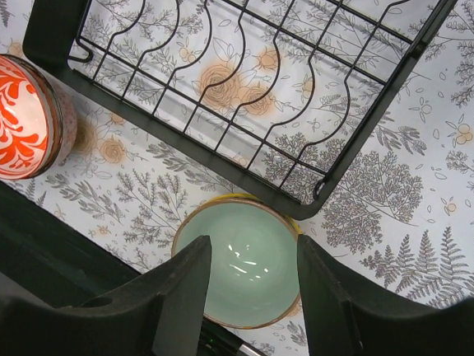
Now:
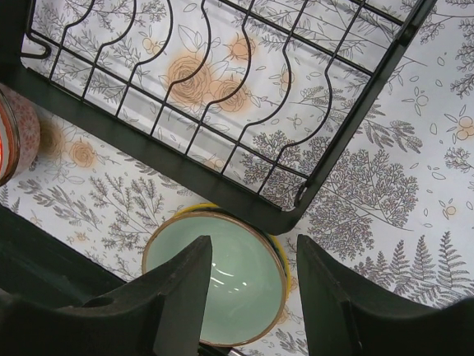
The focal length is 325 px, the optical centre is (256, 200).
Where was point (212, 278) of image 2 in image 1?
[235, 268]
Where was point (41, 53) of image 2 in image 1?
[84, 58]
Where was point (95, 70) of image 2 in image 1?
[136, 73]
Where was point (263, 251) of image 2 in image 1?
[285, 238]
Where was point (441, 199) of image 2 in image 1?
[443, 197]
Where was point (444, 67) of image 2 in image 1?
[445, 81]
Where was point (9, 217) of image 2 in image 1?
[33, 211]
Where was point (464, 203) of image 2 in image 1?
[463, 201]
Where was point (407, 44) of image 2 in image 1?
[418, 58]
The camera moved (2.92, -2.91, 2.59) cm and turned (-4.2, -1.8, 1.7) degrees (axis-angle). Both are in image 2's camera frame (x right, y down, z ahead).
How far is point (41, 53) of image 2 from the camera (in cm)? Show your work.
Match in image 1: (84, 58)
Lens distortion: small
Without the rotation = (84, 58) rotated by (4.2, 1.8, -1.7) degrees = (87, 36)
Parallax in x = 87 − 41 = 46 px
Pixels from centre = 87 − 256 = -169 px
Depth = (focal length × move right − pixels from centre × move ahead) ÷ parallax = (325 × 2.92 − (-169) × 2.59) ÷ 46 = (949 − (-437.71)) ÷ 46 = 1386.71 ÷ 46 = 30.1 cm
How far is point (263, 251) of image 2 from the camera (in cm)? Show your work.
Match in image 1: (285, 238)
Lens distortion: small
Without the rotation = (285, 238) rotated by (4.2, 1.8, -1.7) degrees = (296, 213)
Parallax in y = 213 − 251 = -38 px
Pixels from centre = 213 − 200 = 13 px
Depth = (focal length × move down − pixels from centre × move ahead) ÷ parallax = (325 × (-2.91) − 13 × 2.59) ÷ (-38) = (-945.75 − 33.67) ÷ (-38) = -979.42 ÷ (-38) = 25.8 cm
